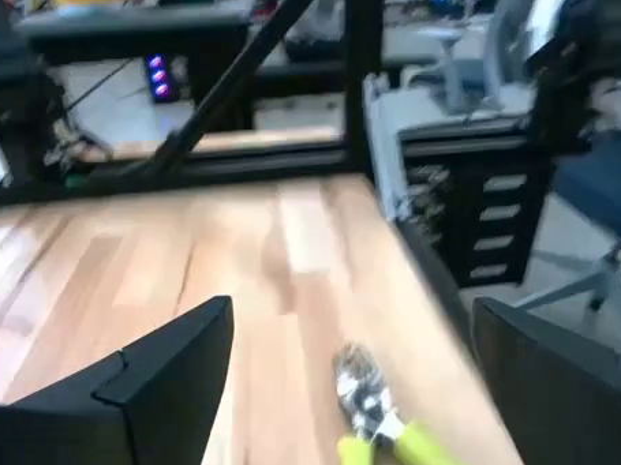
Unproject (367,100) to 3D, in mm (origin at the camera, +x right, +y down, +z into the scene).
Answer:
(58, -134, 449)

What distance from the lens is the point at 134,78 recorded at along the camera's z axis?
13.056ft

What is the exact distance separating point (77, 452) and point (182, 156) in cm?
44.4

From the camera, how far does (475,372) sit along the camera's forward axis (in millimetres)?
249

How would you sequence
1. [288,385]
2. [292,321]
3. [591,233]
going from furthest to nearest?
[591,233] > [292,321] > [288,385]

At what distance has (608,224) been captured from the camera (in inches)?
41.39

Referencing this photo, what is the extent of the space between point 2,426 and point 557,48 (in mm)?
558

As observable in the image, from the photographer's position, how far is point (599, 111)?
489mm

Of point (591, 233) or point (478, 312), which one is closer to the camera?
point (478, 312)

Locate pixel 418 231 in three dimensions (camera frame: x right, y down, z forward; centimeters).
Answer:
(9.4, -0.1, 38.7)

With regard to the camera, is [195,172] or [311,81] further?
[311,81]

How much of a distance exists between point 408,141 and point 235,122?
399 mm

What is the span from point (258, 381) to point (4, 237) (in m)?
0.32

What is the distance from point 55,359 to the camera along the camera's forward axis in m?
0.28

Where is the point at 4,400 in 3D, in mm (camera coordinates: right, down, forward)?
(-175, 96, 250)

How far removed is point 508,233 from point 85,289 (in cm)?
47.3

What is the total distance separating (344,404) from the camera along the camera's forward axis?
8.90 inches

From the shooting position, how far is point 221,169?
19.10 inches

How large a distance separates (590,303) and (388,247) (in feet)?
4.53

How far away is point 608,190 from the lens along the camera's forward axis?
1.06m

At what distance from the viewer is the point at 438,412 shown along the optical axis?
229 millimetres

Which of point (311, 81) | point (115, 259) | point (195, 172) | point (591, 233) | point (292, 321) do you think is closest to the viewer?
point (292, 321)
